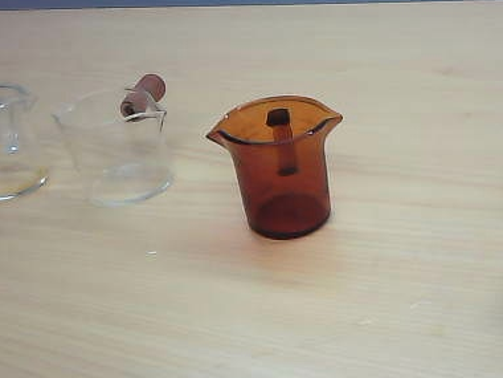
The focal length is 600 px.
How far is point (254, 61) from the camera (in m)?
0.56
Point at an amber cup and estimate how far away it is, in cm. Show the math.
Position in the image: (278, 167)
Edges: (261, 98), (321, 226)
Size in pixels = sqrt((321 - 261)^2 + (226 - 98)^2) = 141 px
Real size: about 7.9 cm
Distance = focal length * real size / size in pixels = 600 * 7.9 / 141 = 33.6 cm
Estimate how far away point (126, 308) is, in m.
0.30
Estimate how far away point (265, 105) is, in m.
0.34
